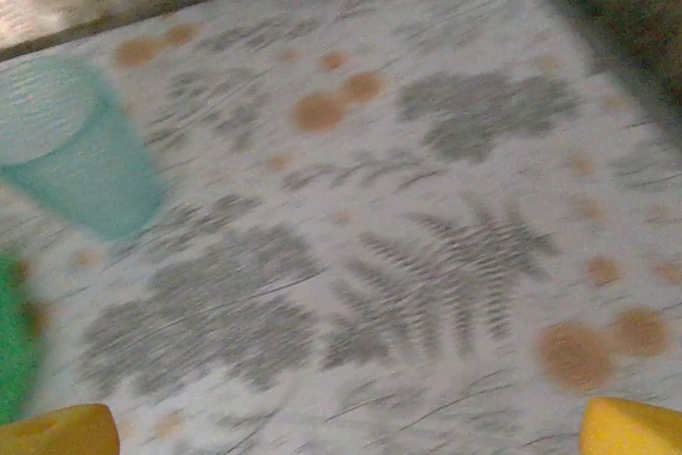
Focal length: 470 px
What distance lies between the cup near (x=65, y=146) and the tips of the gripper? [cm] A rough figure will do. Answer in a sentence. I estimate 21 cm.
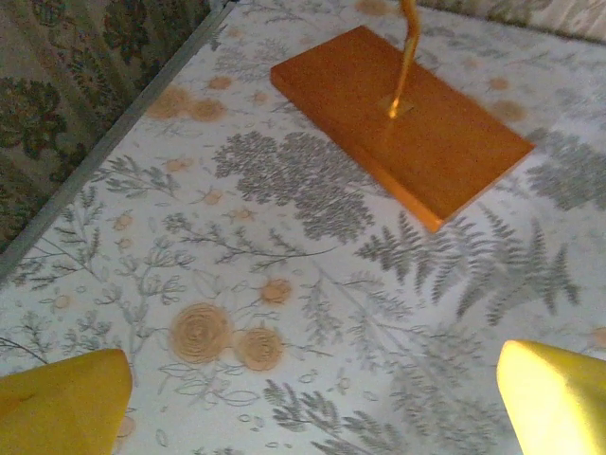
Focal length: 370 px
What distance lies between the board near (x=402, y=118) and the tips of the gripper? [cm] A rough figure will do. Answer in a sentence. I estimate 27 cm.
